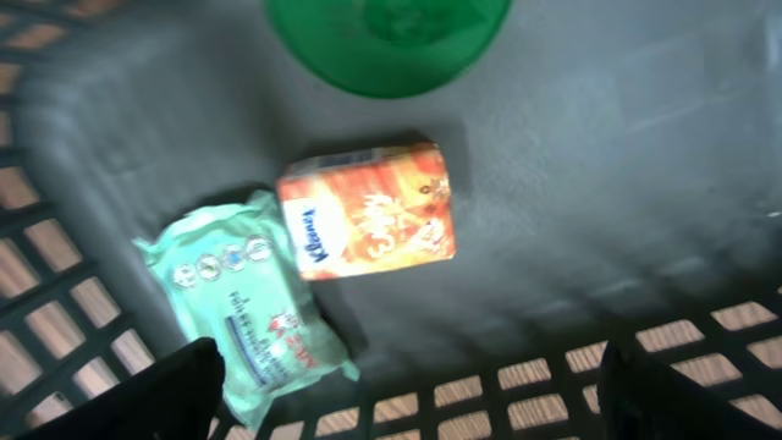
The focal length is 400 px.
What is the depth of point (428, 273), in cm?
21.9
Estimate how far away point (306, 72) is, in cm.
18.6
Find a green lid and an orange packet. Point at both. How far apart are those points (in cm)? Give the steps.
Green lid: at (386, 48), depth ≈ 18.0 cm
Orange packet: at (364, 197), depth ≈ 17.8 cm
Difference in the image plane ≈ 6.9 cm
Depth difference = 18.0 - 17.8 = 0.2 cm
Total distance = √(difference in the image plane² + depth difference²) = √(6.9² + 0.2²) = 6.9 cm
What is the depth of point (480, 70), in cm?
18.2
